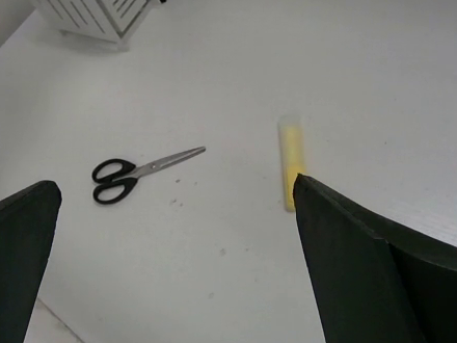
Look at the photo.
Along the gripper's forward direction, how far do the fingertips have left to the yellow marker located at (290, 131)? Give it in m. 0.231 m
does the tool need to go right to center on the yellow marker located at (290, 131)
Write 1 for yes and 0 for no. 1
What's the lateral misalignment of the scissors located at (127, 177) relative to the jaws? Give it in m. left by 0.075 m
